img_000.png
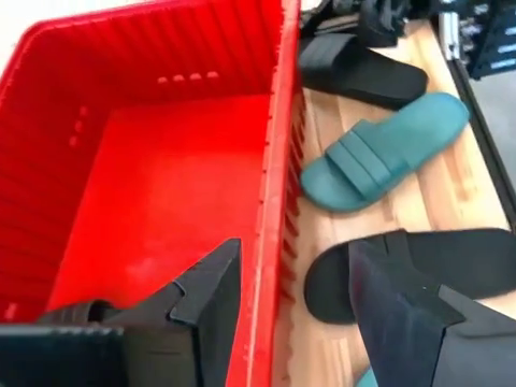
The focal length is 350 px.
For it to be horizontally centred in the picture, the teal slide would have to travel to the left.
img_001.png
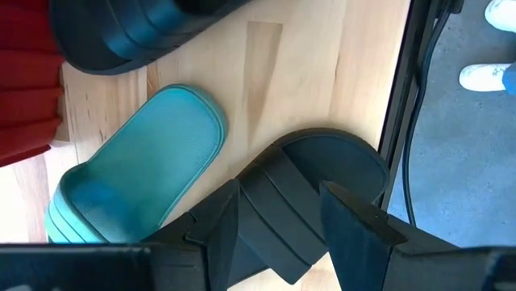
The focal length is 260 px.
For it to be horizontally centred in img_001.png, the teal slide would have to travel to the right.
